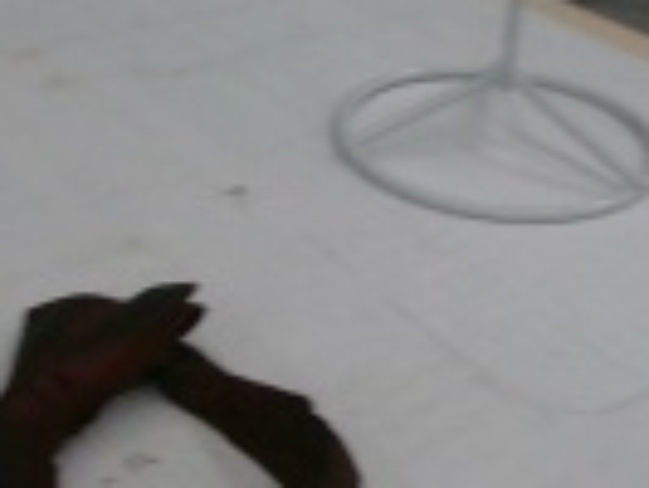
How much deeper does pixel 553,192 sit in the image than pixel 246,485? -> 0.139 metres
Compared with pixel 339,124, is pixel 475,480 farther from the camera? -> no
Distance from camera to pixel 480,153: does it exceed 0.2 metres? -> yes
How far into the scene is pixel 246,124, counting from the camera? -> 0.448 metres
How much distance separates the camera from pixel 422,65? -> 0.512 metres
